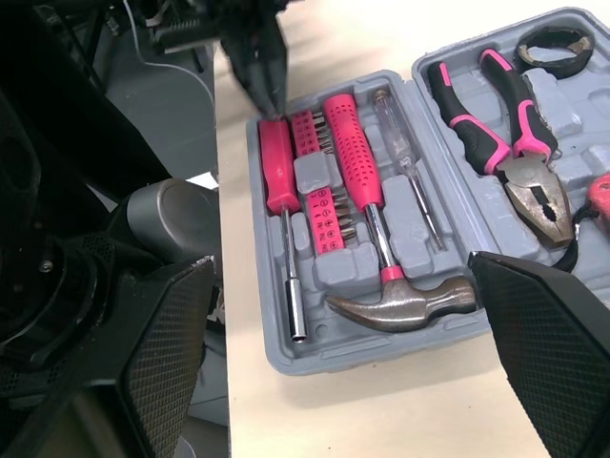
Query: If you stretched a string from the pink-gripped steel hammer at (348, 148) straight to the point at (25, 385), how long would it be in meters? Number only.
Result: 0.272
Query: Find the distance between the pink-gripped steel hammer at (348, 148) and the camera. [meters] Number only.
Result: 0.246
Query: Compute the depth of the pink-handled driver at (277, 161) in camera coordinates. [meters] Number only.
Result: 0.253
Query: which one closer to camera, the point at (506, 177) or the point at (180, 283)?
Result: point at (180, 283)
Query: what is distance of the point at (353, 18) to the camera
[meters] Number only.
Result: 0.347
